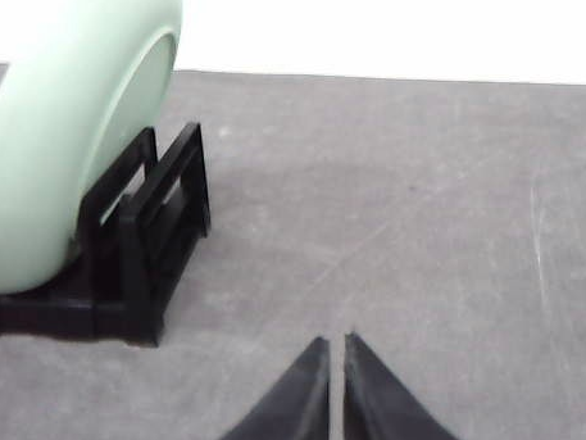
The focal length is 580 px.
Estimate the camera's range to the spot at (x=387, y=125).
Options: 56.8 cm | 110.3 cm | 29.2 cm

56.8 cm

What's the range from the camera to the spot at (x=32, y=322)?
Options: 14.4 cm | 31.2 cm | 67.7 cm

31.2 cm

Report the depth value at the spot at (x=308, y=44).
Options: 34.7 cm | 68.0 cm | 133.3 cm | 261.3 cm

68.0 cm

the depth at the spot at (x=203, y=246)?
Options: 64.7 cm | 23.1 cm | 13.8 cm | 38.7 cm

38.7 cm

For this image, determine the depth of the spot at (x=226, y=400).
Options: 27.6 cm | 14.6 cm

27.6 cm

